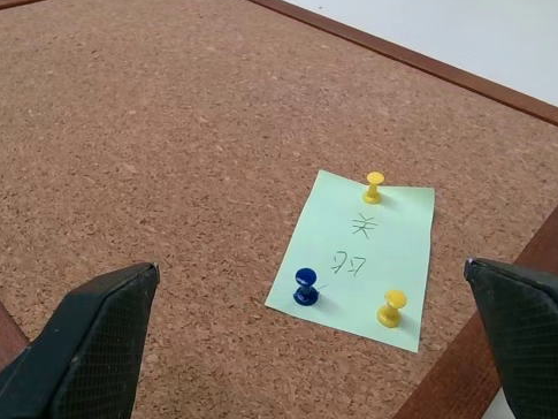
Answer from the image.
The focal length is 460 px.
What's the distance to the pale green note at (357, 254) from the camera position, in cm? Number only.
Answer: 16.8
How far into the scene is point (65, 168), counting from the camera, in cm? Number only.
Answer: 19.4
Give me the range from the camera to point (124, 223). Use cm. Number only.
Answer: 17.2
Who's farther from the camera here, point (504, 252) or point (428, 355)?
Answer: point (504, 252)
